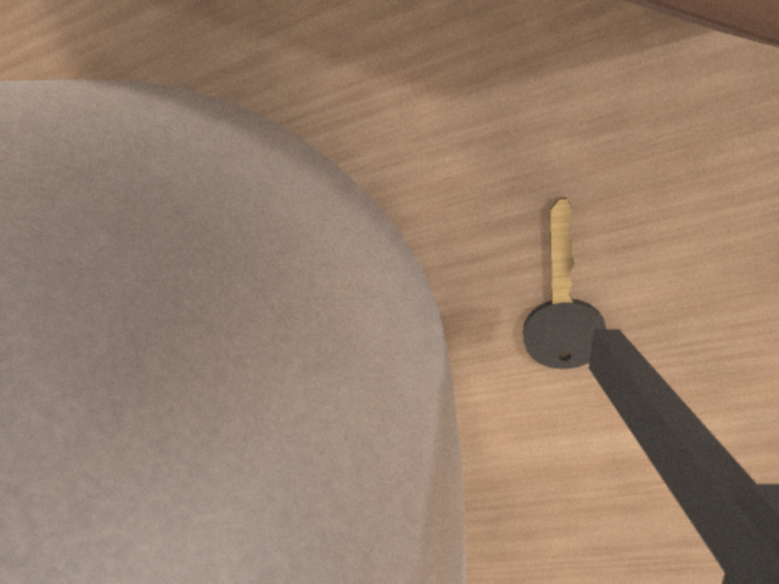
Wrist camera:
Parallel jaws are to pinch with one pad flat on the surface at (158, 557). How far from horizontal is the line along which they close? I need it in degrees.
0
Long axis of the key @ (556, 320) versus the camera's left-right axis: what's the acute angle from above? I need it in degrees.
72
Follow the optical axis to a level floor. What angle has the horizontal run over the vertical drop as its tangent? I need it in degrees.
32
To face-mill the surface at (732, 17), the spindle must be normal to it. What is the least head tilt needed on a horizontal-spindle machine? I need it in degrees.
89
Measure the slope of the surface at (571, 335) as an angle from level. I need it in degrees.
0
